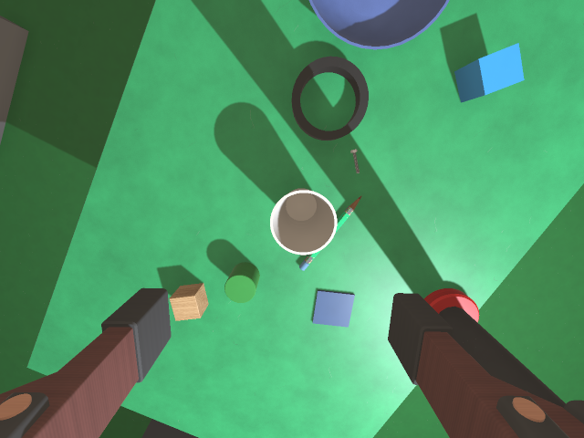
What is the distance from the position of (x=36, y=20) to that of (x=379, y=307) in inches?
70.72

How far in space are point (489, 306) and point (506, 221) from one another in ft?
4.70

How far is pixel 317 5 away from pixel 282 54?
65 mm

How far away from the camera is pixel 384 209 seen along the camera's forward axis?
0.38m

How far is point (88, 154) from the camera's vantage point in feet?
4.17

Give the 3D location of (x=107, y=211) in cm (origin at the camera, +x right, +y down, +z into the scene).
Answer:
(-28.1, -1.2, 38.6)

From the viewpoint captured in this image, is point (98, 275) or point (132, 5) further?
point (132, 5)

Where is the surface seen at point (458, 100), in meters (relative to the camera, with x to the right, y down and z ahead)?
(0.225, -0.160, 0.344)

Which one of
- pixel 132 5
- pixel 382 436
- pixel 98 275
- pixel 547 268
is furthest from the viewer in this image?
pixel 382 436

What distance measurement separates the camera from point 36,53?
45.85 inches

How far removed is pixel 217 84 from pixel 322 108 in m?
0.14

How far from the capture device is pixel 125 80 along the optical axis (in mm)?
1189

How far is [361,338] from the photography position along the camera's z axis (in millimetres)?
437

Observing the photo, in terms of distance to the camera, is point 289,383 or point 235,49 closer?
point 235,49

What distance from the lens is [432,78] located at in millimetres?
337

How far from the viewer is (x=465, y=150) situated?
35.9cm

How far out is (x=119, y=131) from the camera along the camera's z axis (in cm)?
35.8
